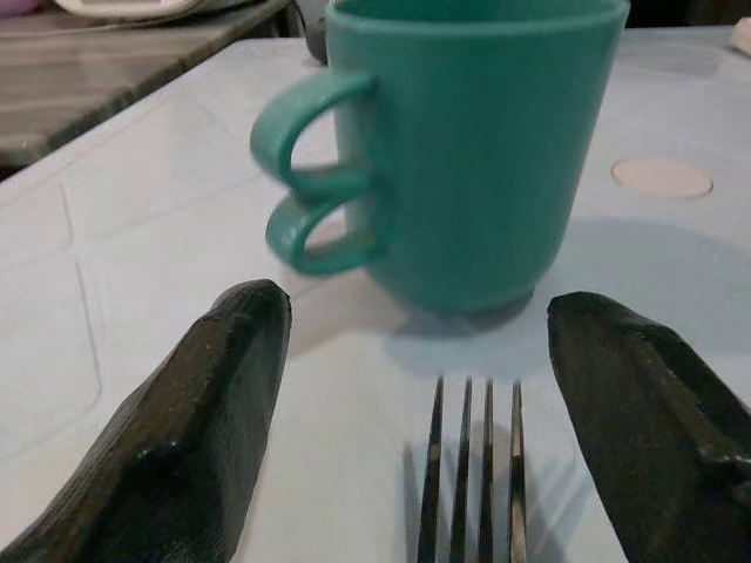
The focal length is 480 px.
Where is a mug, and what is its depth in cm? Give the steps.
Location: (468, 151)
Edges: (287, 88), (581, 169)
Span in pixels = √((581 - 287)² + (169 - 88)²) = 305 px
Physical span ≈ 8.7 cm
Depth = focal length · physical span / span in pixels = 480 · 8.7 / 305 = 13.7 cm
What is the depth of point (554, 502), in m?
0.120
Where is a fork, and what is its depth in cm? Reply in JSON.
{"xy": [487, 499], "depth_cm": 12.0}
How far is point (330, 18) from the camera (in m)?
0.129
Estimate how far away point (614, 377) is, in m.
0.076
